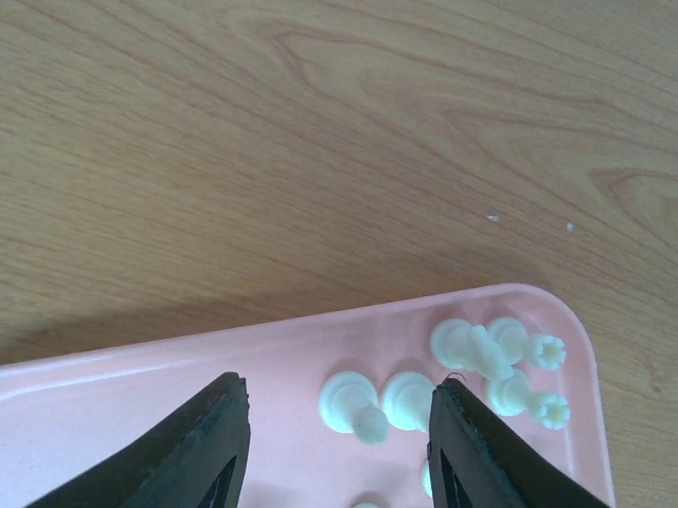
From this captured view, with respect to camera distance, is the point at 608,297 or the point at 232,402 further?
the point at 608,297

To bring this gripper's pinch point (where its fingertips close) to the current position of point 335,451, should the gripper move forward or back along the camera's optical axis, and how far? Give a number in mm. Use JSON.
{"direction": "forward", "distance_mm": 44}

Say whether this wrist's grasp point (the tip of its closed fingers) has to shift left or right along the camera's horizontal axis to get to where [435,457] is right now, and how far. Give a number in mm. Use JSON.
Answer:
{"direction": "right", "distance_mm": 19}

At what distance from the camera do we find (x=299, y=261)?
0.466 feet

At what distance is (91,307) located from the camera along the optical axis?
126 millimetres

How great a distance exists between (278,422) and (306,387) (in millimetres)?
14

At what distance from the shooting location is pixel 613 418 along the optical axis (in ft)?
0.56

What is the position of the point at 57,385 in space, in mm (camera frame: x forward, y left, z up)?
(120, 83, -39)

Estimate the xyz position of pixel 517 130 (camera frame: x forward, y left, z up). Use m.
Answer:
(0.164, -0.071, 0.049)

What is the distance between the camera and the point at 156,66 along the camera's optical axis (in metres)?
0.13

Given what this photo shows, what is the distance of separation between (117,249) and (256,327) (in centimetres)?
5.1

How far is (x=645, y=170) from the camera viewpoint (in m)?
0.18

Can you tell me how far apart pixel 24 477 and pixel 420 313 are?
130 mm

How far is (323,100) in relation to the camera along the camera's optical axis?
14.6cm

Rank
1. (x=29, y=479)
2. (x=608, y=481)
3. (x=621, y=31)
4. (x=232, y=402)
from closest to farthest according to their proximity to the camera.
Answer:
(x=232, y=402), (x=29, y=479), (x=608, y=481), (x=621, y=31)

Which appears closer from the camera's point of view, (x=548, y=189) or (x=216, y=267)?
(x=216, y=267)

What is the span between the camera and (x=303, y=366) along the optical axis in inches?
5.44

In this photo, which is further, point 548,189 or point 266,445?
point 548,189

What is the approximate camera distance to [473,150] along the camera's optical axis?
15.9 centimetres

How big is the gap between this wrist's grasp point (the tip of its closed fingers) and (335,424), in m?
0.04

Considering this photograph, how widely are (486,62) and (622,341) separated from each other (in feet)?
0.42

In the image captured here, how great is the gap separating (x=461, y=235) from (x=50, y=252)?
0.14 metres

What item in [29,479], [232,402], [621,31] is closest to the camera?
[232,402]

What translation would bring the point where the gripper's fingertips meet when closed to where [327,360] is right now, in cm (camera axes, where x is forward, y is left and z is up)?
(4.5, 0.5, -0.2)

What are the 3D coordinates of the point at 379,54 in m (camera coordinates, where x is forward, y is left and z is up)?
(0.152, -0.015, 0.073)

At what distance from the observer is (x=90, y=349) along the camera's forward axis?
0.13m

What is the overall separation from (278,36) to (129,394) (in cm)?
12.7
